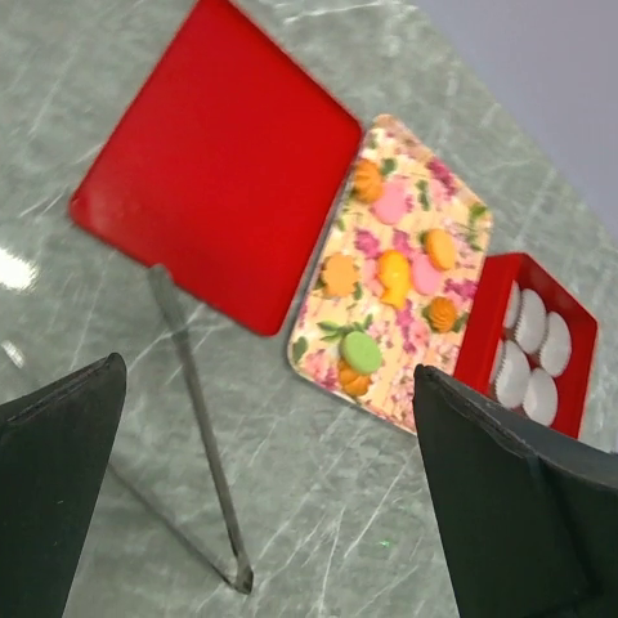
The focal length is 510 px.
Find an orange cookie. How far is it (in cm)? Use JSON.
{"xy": [439, 245], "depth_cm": 56.2}
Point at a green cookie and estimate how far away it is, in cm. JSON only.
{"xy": [359, 348], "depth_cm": 48.6}
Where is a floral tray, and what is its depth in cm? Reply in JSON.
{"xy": [402, 254], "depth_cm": 54.3}
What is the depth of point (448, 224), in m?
0.59
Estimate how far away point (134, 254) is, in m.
0.39
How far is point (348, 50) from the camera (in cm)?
52.8
